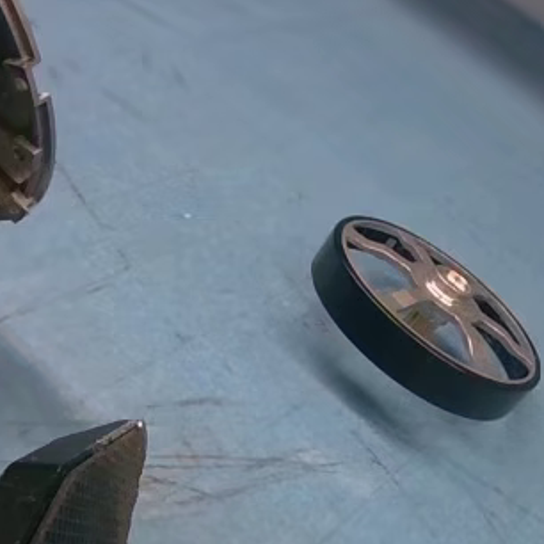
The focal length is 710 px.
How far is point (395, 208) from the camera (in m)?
0.324
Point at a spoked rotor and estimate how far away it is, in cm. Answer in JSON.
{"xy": [427, 315], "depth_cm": 22.6}
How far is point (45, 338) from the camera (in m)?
0.209
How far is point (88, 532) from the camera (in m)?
0.081
